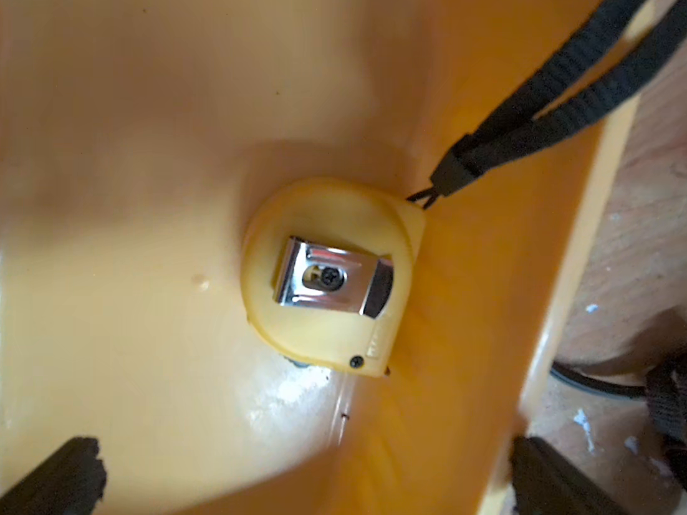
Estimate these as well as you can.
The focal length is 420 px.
<question>Forward distance along the tool axis, fingertips to the trailing black strap @ (514,133)?
[a] 0.046 m
[b] 0.075 m
[c] 0.028 m</question>
<answer>[c]</answer>
<question>In this picture, the trailing black strap @ (514,133) is left of the gripper or right?
[a] left
[b] right</question>
<answer>[b]</answer>
